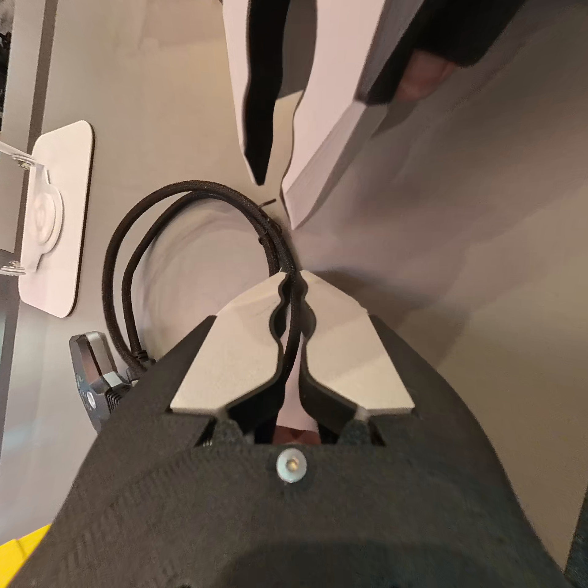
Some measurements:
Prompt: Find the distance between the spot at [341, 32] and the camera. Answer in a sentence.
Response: Along the camera's viewing axis, the spot at [341, 32] is 0.06 metres out.

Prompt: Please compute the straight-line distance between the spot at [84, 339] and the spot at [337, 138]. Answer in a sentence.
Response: The actual distance between the spot at [84, 339] and the spot at [337, 138] is close to 0.22 metres.

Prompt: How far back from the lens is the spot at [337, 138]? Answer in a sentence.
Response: In this image, the depth of the spot at [337, 138] is roughly 0.08 metres.

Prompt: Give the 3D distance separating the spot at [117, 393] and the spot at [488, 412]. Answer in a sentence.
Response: As the crow flies, the spot at [117, 393] to the spot at [488, 412] is 0.22 metres.

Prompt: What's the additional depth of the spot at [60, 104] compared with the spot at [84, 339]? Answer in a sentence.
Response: The difference in camera distance, the spot at [60, 104] minus the spot at [84, 339], is 0.13 metres.

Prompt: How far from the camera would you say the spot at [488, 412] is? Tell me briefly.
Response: The depth of the spot at [488, 412] is 0.11 metres.

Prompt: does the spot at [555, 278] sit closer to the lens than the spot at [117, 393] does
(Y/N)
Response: Y

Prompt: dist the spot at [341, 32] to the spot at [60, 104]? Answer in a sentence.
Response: Going straight from the spot at [341, 32] to the spot at [60, 104] covers 0.44 metres.

